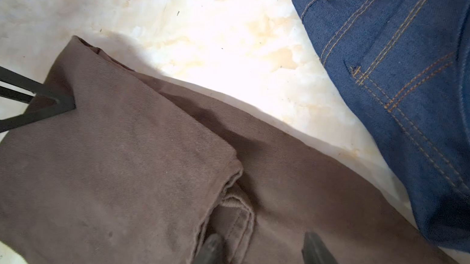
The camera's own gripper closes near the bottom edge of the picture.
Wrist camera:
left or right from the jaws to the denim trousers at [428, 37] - Right
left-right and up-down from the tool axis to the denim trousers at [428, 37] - Right 0.114 m, up 0.083 m
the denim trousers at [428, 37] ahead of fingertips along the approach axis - 0.089 m
